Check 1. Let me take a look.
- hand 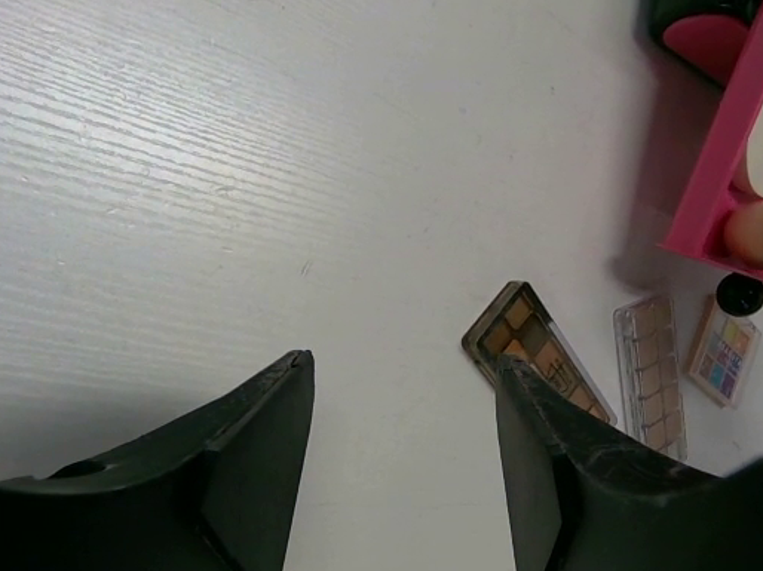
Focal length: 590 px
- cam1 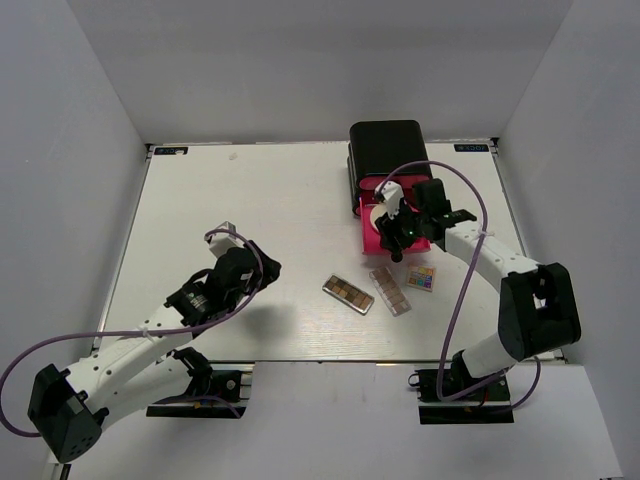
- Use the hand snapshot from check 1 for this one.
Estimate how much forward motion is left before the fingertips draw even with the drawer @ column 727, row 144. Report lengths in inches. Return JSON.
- {"value_in": 7.9}
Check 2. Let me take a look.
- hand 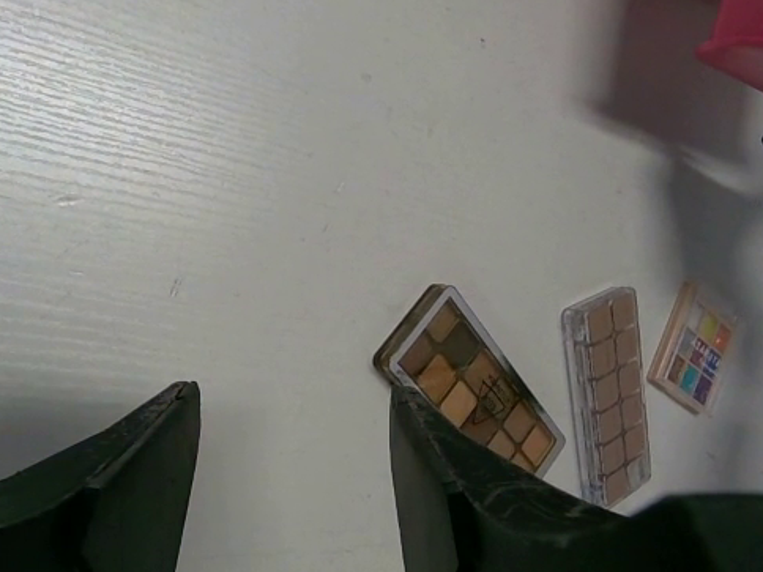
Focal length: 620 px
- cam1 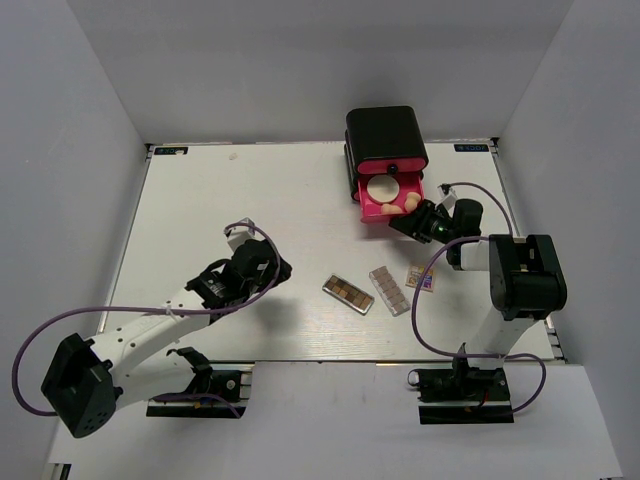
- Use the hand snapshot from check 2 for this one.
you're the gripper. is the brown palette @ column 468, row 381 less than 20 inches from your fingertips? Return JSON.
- {"value": true}
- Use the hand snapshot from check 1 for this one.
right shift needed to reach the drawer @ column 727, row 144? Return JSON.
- {"value": true}
